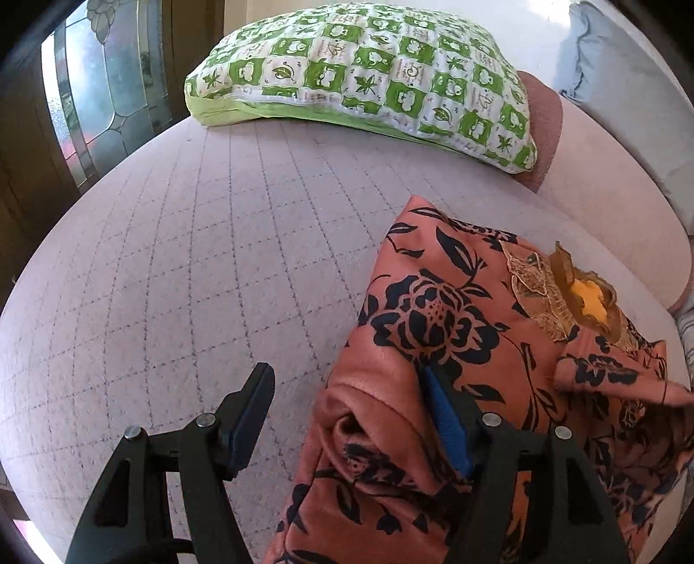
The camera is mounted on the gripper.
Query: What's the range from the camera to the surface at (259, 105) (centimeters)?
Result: 25.5
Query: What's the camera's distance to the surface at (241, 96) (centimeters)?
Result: 24.4
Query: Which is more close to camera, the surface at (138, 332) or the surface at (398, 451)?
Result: surface at (398, 451)
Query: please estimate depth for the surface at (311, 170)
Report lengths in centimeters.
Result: 24.7
